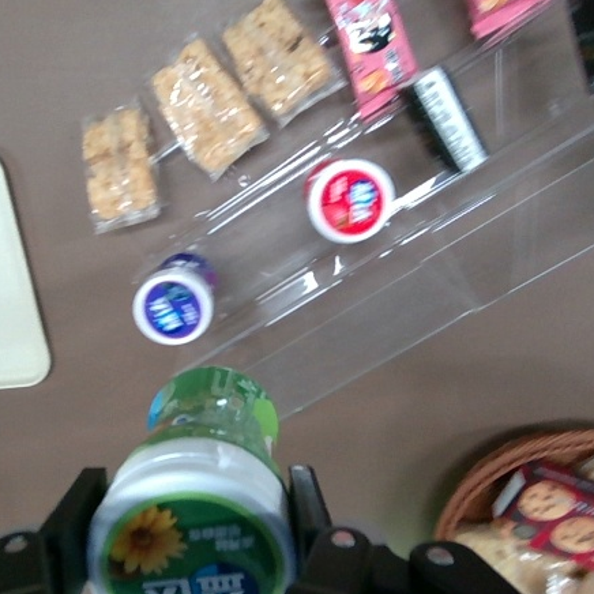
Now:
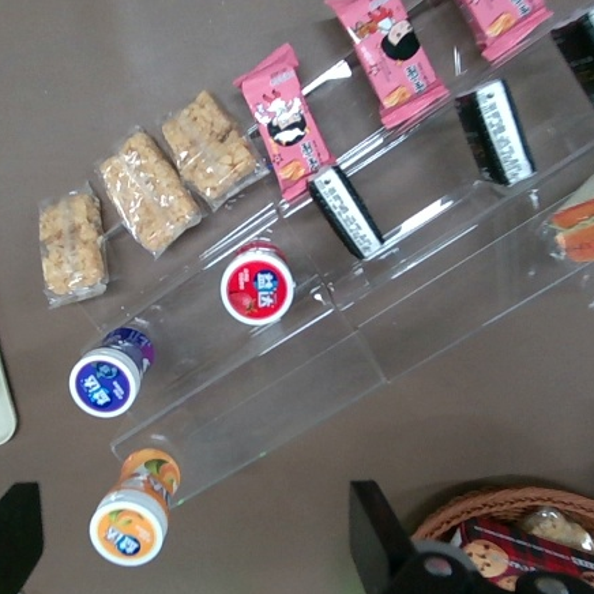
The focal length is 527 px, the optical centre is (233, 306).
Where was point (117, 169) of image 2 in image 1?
[173, 81]
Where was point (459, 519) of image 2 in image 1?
[519, 462]
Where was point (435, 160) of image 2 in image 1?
[517, 79]
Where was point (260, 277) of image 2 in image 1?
[358, 187]
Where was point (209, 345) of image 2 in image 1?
[261, 279]
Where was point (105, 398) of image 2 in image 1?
[175, 323]
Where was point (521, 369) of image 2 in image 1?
[587, 309]
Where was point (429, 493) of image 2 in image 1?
[482, 437]
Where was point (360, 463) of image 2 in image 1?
[413, 406]
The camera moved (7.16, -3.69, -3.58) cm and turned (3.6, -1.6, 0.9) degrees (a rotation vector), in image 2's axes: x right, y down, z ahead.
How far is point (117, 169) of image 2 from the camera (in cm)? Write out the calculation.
Match in image 1: (173, 81)
Lens distortion: small
Corrected for the turn = (173, 81) rotated by (-3.6, 1.6, -0.9) degrees = (186, 121)
Parallax in x = 186 − 117 = 69 px
Pixels from centre = 186 − 233 = -47 px
Depth = (focal length × move right − pixels from centre × move ahead) ÷ parallax = (527 × 7.16 − (-47) × (-3.58)) ÷ 69 = (3773.32 − 168.26) ÷ 69 = 3605.06 ÷ 69 = 52.2 cm
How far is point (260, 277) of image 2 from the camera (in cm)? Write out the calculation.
Match in image 1: (358, 187)
Lens distortion: small
Corrected for the turn = (358, 187) rotated by (-3.6, 1.6, -0.9) degrees = (370, 219)
Parallax in x = 370 − 260 = 110 px
Pixels from centre = 370 − 233 = 137 px
Depth = (focal length × move right − pixels from centre × move ahead) ÷ parallax = (527 × 7.16 − 137 × (-3.58)) ÷ 110 = (3773.32 − (-490.46)) ÷ 110 = 4263.78 ÷ 110 = 38.8 cm
